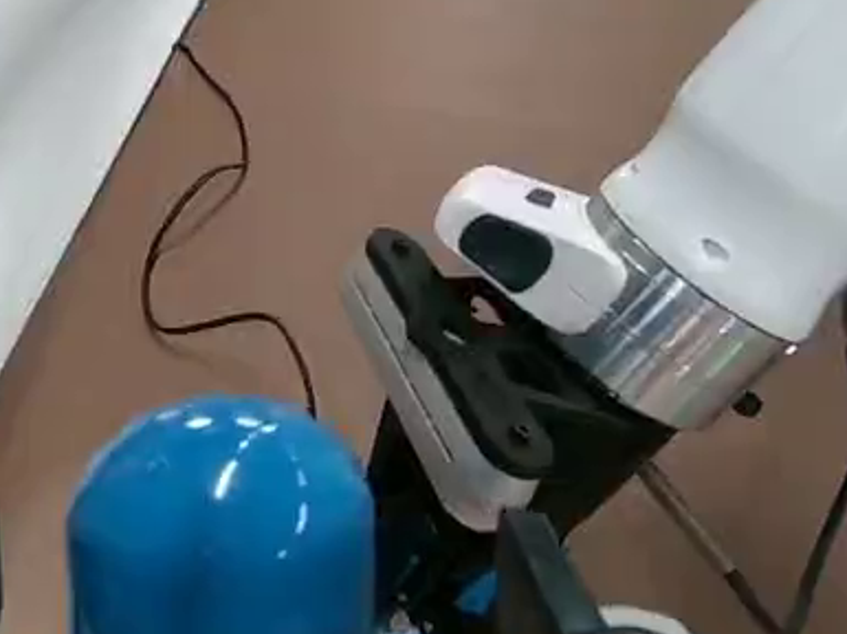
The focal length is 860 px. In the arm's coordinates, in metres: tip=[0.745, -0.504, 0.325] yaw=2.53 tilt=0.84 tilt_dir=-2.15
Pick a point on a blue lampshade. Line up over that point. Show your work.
Blue lampshade: at (223, 573)
Spot straight below the gripper: (253, 519)
Error right in the picture ≈ 0.000 m
Error up in the picture ≈ -0.023 m
Picture right, in the arm's axes = (cos(yaw), sin(yaw)) = (cos(2.53), sin(2.53)) = (-0.819, 0.574)
Picture up, in the arm's axes = (-sin(yaw), cos(yaw)) = (-0.574, -0.819)
Move = error right × picture right + error up × picture up = 0.000 × (-0.819, 0.574) + (-0.023) × (-0.574, -0.819) = (0.013, 0.019) m
Target = tip + move = (0.745, -0.504) + (0.013, 0.019) = (0.758, -0.485) m
Length of the move = √(0.013² + 0.019²) = 0.023 m
Lined up already (within 0.02 m)? 0.023 ≥ 0.02, so no
